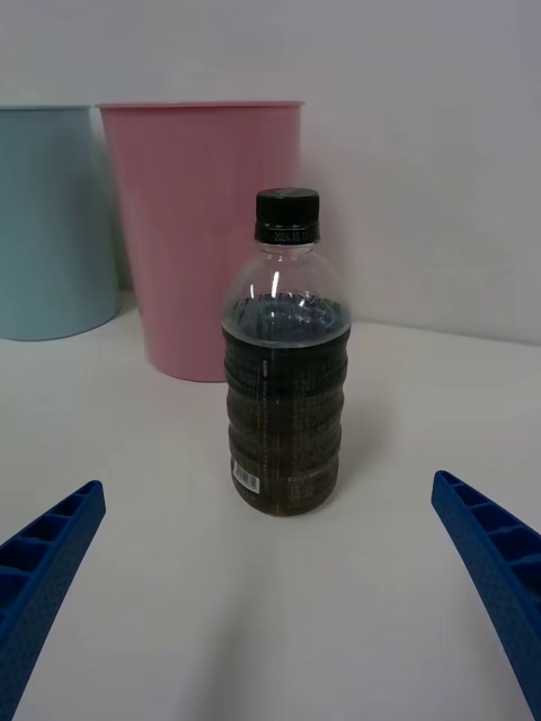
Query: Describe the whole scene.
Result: A bottle with a black cap and a dark label stands upright on a white surface, between the two blue fingers of a gripper. Behind it to the left are a pink bin and a light blue bin, in front of a plain pale wall.
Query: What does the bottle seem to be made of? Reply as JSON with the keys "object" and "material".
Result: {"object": "bottle", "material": "clear plastic"}
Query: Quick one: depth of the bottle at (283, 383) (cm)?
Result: 21.9 cm.
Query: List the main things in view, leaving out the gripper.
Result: A dark-labelled bottle, a pink bin, a light blue bin
